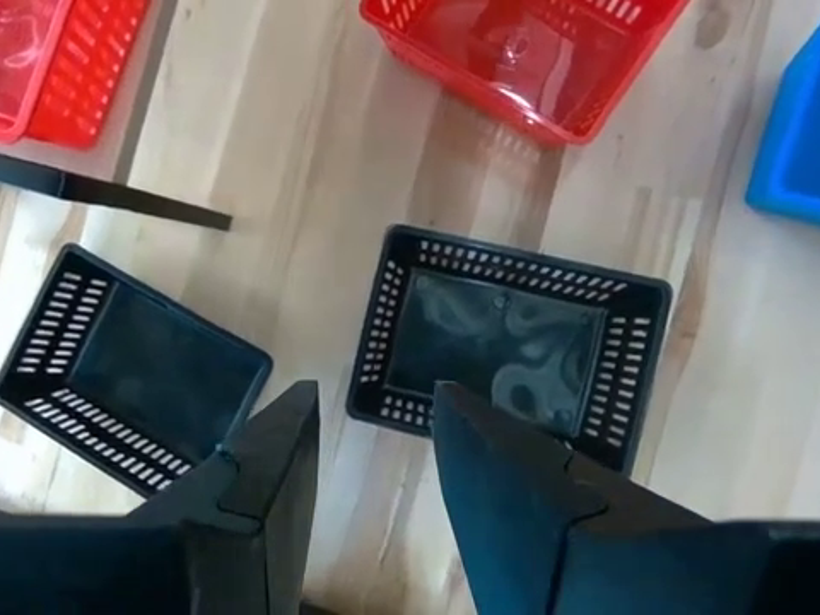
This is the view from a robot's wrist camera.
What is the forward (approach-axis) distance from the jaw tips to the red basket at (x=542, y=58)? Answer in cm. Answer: Around 30.0 cm forward.
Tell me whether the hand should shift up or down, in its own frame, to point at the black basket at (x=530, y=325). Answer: Shift down.
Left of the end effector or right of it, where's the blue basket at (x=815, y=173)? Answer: Right, no doubt.
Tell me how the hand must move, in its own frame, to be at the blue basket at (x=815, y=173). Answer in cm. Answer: It's 27.9 cm right, 2.2 cm up and 24.4 cm forward in the gripper's frame.
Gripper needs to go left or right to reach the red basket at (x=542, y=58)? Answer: Should be right.
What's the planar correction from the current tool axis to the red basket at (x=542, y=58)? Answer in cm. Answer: The sideways and vertical offset from the gripper's axis to the red basket at (x=542, y=58) is 12.5 cm right and 8.9 cm up.
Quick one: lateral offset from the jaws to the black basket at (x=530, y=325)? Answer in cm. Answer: Approximately 11.4 cm right.
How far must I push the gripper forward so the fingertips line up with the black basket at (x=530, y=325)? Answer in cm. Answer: Approximately 23.5 cm.
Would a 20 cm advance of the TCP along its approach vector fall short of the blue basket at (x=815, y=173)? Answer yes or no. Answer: Yes.
